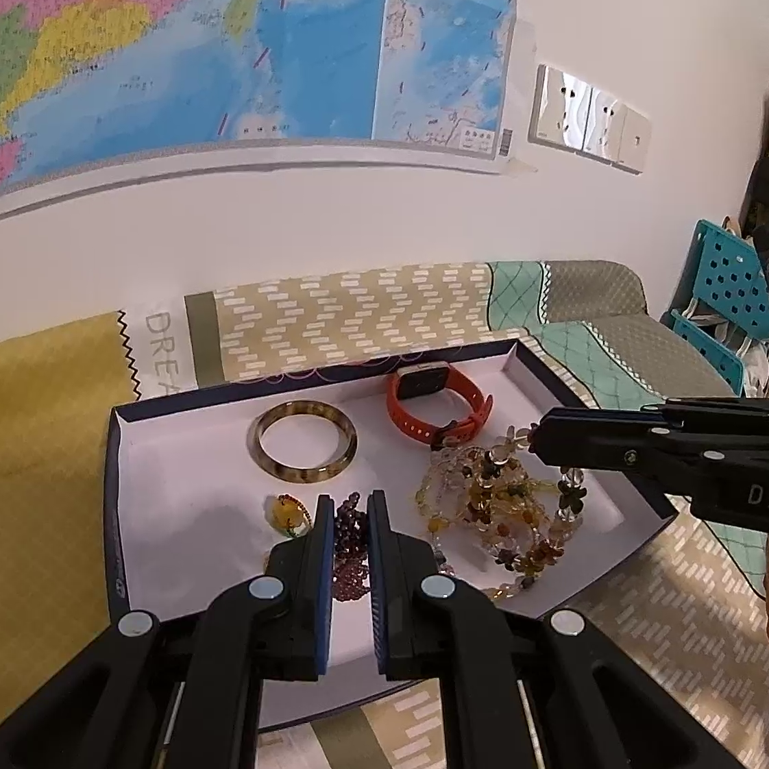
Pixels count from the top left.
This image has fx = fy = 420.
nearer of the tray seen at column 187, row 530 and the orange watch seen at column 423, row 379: tray
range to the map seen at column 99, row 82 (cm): 17.4
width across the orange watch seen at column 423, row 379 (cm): 6.7
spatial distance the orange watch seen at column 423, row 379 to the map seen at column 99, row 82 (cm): 30.2
